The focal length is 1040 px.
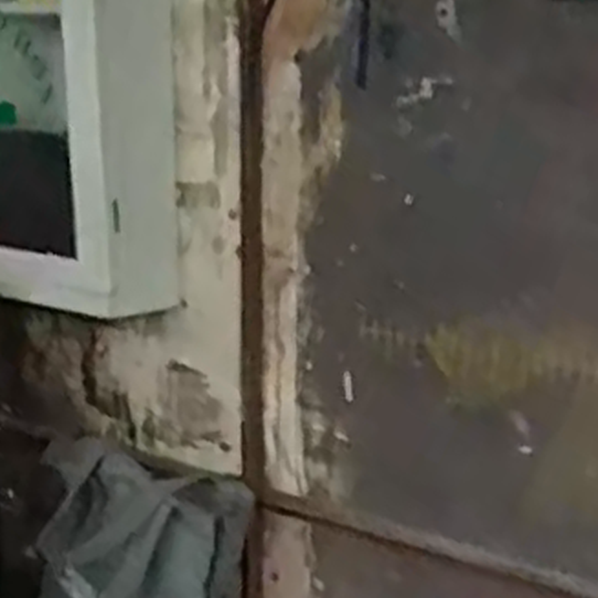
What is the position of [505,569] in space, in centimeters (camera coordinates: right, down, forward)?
(18.8, 24.7, 94.9)

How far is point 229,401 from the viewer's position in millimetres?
1056

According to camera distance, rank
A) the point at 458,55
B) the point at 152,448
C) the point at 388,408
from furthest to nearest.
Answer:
the point at 152,448
the point at 388,408
the point at 458,55

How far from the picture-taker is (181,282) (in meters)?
1.055

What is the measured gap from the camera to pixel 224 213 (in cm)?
101.4

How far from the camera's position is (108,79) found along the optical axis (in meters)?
0.930

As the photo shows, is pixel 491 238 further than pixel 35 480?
No

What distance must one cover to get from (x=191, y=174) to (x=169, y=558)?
37.3 cm

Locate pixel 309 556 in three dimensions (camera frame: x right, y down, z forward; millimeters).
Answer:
(12, 276, 1098)

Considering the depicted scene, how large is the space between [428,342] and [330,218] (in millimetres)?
144

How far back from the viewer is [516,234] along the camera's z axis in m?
0.882

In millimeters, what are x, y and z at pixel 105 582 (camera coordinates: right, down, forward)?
(-193, 283, 1008)

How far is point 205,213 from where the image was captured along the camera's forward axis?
40.37 inches

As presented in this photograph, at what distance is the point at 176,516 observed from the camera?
3.190ft

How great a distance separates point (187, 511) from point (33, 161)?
0.365 metres

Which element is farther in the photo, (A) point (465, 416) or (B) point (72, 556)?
(B) point (72, 556)

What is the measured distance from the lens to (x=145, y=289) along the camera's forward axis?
1.022 meters

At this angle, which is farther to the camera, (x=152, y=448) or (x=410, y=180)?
(x=152, y=448)

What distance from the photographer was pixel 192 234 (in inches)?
40.72

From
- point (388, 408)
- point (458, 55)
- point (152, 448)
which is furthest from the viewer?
point (152, 448)

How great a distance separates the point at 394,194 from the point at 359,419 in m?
0.218

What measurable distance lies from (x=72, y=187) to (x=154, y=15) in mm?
172

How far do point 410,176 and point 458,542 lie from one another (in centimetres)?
33.3
